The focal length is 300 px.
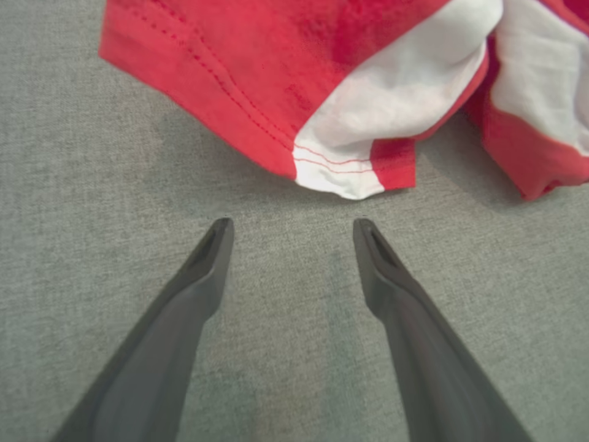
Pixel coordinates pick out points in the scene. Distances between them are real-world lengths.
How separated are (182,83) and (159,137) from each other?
0.183 ft

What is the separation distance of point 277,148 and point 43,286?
3.60 inches

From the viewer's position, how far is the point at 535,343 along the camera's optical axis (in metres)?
0.135

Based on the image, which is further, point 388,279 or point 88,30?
point 88,30

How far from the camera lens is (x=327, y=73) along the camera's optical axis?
0.102m

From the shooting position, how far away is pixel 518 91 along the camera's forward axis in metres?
0.105

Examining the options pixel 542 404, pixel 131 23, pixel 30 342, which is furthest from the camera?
pixel 542 404

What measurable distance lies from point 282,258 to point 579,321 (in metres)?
0.149

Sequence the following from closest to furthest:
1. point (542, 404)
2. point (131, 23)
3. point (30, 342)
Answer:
point (131, 23), point (30, 342), point (542, 404)

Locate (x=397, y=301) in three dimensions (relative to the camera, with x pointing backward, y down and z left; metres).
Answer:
(-0.072, 0.019, -0.025)

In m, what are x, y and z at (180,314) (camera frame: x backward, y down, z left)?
(-0.067, 0.021, 0.026)

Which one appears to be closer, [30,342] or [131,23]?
[131,23]

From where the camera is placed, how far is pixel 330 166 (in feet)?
0.390

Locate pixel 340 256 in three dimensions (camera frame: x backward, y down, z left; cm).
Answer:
(-12.2, 1.4, -1.8)

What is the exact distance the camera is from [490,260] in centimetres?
13.9

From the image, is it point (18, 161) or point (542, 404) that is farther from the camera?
point (542, 404)

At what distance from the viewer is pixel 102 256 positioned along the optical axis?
0.103 m

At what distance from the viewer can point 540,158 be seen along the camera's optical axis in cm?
11.9

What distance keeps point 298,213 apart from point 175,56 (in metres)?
0.072

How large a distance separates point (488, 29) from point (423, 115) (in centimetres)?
3.1

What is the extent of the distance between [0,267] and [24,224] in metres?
0.016

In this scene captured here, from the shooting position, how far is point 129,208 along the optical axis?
0.360 ft

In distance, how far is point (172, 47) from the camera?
0.068m
